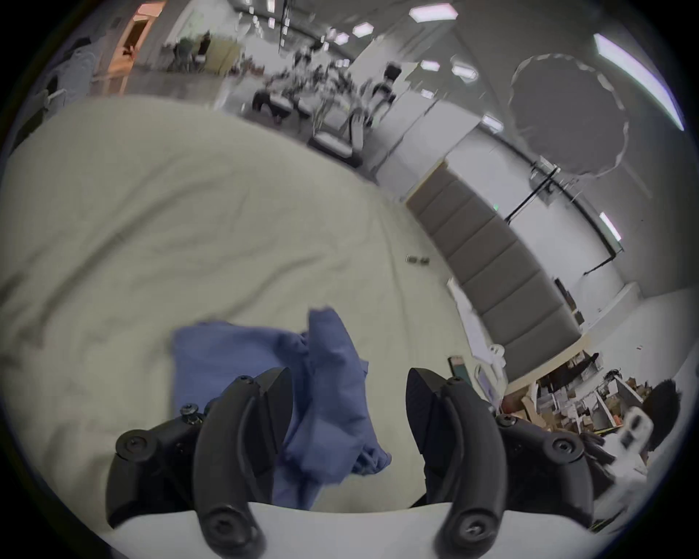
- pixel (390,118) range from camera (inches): 118
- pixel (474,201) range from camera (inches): 33
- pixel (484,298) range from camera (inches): 30
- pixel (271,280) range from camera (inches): 11
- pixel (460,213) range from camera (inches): 35
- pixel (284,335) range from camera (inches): 8
